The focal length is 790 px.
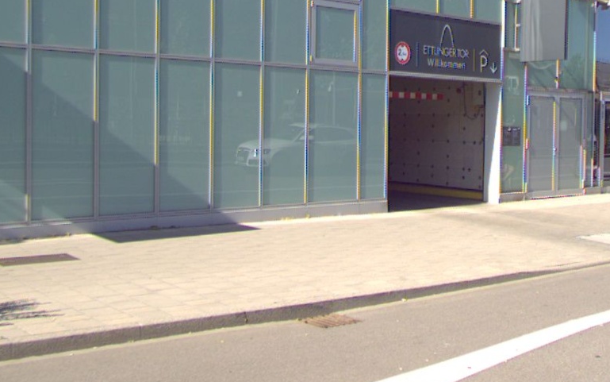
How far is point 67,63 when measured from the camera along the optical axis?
1092cm

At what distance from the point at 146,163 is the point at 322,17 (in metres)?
4.01

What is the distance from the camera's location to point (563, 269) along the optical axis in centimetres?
991

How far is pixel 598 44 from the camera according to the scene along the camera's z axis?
60.1 feet

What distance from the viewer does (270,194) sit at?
516 inches

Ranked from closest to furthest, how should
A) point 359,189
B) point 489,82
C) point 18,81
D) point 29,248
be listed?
point 29,248 → point 18,81 → point 359,189 → point 489,82

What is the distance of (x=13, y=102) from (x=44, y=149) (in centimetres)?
72

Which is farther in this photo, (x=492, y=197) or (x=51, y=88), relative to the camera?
(x=492, y=197)

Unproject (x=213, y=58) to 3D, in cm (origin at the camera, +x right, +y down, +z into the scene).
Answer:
(-140, -199, 1221)

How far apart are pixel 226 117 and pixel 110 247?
322 centimetres

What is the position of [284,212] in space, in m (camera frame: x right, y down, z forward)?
(-0.32, 0.34, 13.20)

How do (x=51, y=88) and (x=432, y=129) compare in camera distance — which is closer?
(x=51, y=88)

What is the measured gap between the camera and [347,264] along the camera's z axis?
941 centimetres

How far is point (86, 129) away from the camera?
36.6 ft

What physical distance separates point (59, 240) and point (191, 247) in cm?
176

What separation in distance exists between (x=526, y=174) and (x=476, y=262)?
7763 mm

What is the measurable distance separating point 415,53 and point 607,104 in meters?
6.60

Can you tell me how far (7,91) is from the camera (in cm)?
1048

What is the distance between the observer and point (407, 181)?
64.6 ft

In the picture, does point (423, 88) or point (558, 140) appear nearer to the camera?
point (558, 140)

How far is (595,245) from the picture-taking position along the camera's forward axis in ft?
37.3

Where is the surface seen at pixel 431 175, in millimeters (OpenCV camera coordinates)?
(3084, -352, 18837)

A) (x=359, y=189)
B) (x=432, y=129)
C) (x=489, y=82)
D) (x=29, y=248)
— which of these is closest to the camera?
(x=29, y=248)
